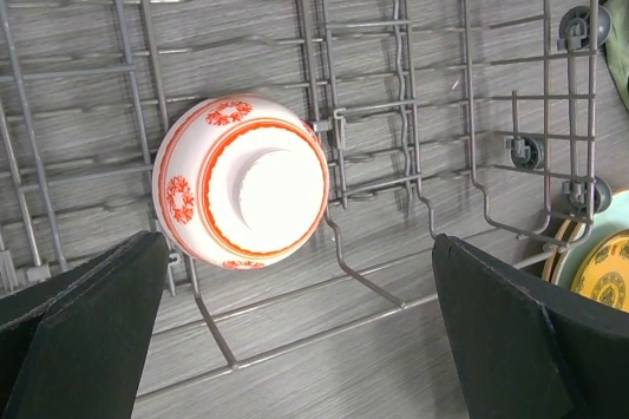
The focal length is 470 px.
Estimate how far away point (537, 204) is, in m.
0.438
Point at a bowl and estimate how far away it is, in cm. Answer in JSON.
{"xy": [241, 171], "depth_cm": 24.5}
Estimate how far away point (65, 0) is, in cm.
24.9
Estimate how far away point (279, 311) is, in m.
0.337
